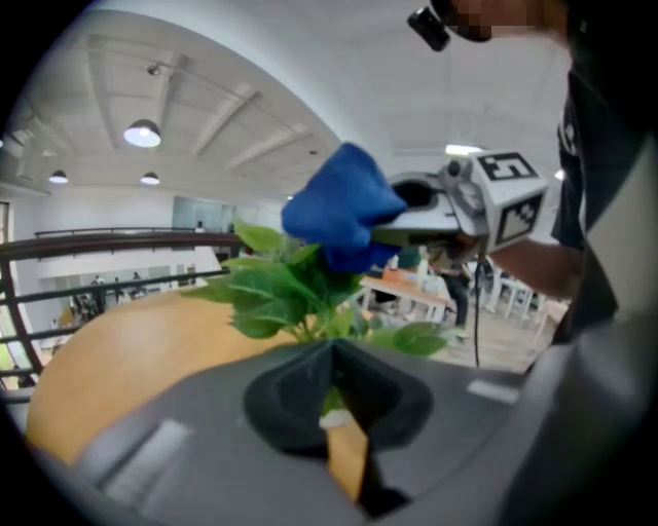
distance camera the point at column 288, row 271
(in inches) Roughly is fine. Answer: 6 inches
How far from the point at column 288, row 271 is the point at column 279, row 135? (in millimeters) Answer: 4349 millimeters
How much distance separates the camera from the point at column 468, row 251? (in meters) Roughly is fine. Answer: 0.14 meters
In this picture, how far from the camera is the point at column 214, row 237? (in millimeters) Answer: 745 millimeters
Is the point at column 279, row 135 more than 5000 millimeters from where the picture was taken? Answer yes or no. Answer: no
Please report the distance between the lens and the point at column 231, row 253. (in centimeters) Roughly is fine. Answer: 85 centimeters
